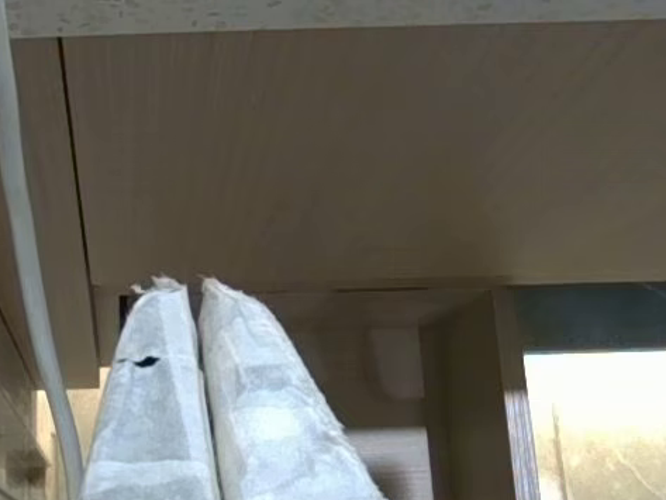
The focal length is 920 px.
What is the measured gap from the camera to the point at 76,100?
311 millimetres

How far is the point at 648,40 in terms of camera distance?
32.7 cm

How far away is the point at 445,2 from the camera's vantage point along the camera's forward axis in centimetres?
25.5

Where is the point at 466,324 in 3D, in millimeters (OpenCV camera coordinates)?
(93, 57, 718)

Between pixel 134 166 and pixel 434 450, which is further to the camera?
pixel 434 450

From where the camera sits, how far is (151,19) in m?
0.24

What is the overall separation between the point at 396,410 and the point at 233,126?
1.495ft

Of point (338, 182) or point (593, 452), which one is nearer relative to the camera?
point (338, 182)

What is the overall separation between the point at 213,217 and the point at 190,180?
45 millimetres

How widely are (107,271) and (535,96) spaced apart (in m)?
0.24

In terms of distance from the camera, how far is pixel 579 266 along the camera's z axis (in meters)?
0.58

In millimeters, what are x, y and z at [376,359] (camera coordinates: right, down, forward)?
(31, 89, 766)

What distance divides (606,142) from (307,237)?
5.57 inches

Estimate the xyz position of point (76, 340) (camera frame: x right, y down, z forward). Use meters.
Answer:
(-0.179, 0.061, 0.615)

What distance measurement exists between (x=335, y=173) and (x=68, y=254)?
0.15 meters

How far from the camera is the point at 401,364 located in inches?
30.31

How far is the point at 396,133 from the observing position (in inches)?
14.62

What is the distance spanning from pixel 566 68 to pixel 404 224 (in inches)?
5.77

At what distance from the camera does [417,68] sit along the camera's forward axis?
32.7cm

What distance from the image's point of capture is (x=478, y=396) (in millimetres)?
696

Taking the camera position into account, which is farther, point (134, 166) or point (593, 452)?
point (593, 452)
